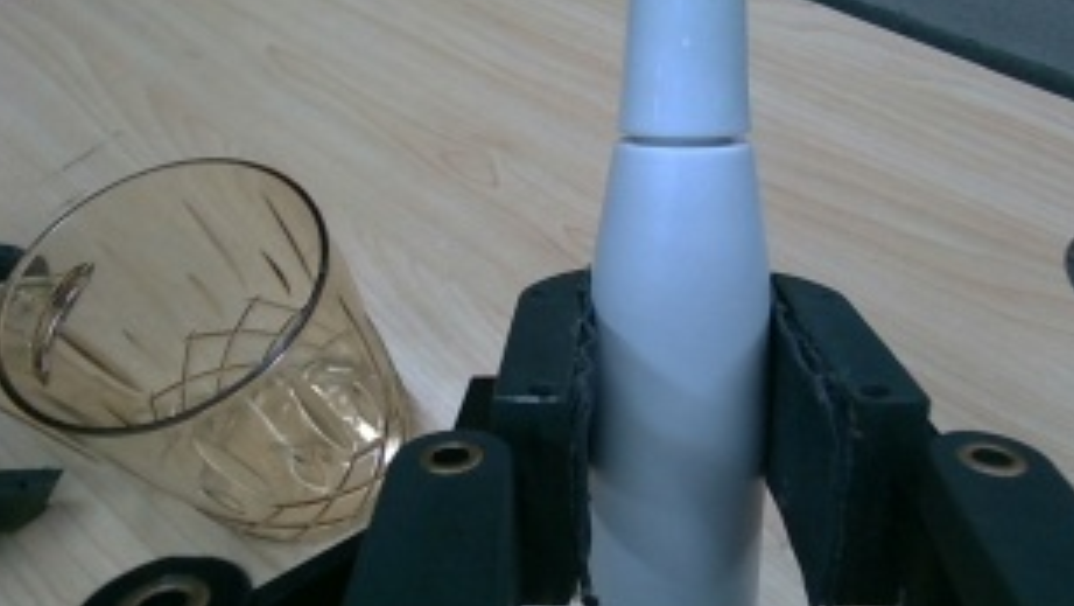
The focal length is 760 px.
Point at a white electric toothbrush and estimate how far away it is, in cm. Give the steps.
Pixel: (680, 278)
Edge pixels: (592, 286), (767, 288)
Span in the image = √((767 − 592)² + (288 − 286)²) = 175 px
True span ≈ 2.1 cm
Distance from the camera = focal length × true span ÷ span in the image = 760 × 2.1 ÷ 175 = 9.1 cm
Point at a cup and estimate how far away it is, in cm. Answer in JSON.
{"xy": [173, 338], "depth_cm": 22.5}
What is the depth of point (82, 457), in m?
0.264
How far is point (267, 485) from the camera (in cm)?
19.5
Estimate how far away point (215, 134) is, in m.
0.346
